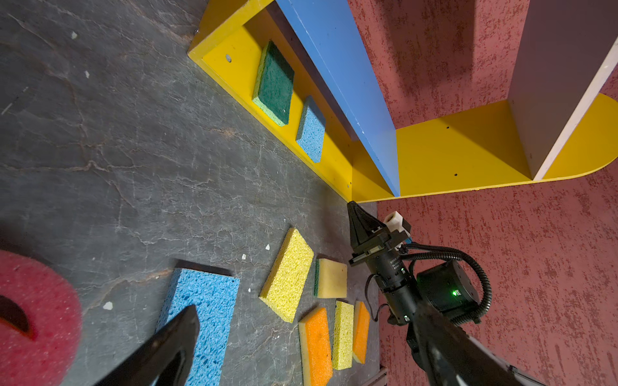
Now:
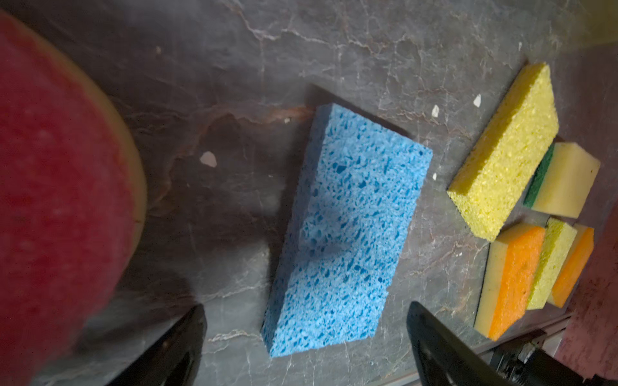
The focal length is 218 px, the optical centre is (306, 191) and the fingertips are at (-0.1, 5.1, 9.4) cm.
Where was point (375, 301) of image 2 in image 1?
[213, 379]
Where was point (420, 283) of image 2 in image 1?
[251, 365]
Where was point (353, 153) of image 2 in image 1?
[193, 288]
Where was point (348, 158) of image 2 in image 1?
[190, 291]
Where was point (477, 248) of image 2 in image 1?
[289, 330]
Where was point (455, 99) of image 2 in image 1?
[254, 249]
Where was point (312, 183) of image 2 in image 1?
[170, 308]
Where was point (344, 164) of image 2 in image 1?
[188, 295]
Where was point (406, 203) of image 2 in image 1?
[227, 309]
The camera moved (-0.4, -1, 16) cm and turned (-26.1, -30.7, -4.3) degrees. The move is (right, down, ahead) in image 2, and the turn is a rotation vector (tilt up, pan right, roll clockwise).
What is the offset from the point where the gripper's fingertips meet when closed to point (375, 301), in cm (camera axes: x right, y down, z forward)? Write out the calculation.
In image 1: (213, 379)
Lens distortion: small, but non-square pixels can throw off triangulation
Estimated depth ≈ 13.8 cm
Right of the camera ≈ 4.4 cm
Down from the camera ≈ 6.5 cm
From the fingertips = (right, down, depth) − fingertips = (4.4, 6.5, 13.8) − (-0.1, 5.1, 9.4) = (4.5, 1.4, 4.4) cm
Would closing now pinch that exact spot? no
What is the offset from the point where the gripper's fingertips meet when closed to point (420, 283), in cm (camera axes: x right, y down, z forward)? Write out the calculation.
In image 1: (251, 365)
Lens distortion: small
Without the rotation = (251, 365) rotated by (26.1, 30.7, 4.3) degrees = (364, 239)
Parallax in x = 364 − 420 = -56 px
Pixels from centre = 364 − 306 = 58 px
Depth = (focal length × move right − pixels from centre × move ahead) / parallax = (218 × (-0.4) − 58 × 16) / (-56) = (-87.2 − 928) / (-56) = -1015.2 / (-56) = 18.1 cm
Right of the camera ≈ 9.4 cm
Down from the camera ≈ 7.2 cm
From the fingertips = (right, down, depth) − fingertips = (9.4, 7.2, 18.1) − (-0.1, 5.1, 9.4) = (9.5, 2.1, 8.7) cm
Would closing now pinch that exact spot? no
